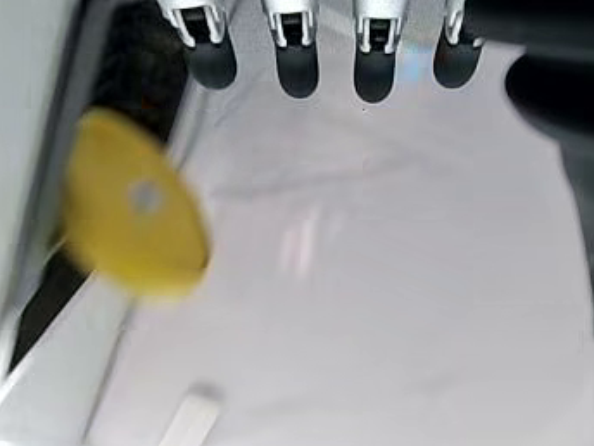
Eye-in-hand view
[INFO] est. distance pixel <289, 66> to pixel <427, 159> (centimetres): 59.3
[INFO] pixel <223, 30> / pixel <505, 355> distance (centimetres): 84.2
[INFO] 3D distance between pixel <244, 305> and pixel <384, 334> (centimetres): 23.0
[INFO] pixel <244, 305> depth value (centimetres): 87.8
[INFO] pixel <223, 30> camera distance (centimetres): 16.2
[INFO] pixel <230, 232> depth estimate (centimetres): 82.6
